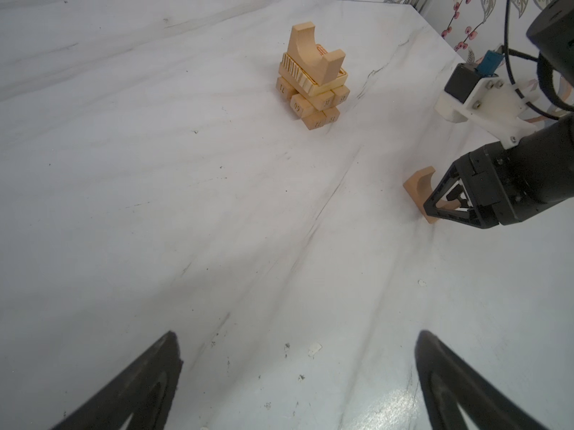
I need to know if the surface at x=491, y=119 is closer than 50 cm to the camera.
Yes.

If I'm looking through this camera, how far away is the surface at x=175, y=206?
Around 23.8 cm.

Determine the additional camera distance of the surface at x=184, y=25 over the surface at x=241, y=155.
Around 7.7 cm.

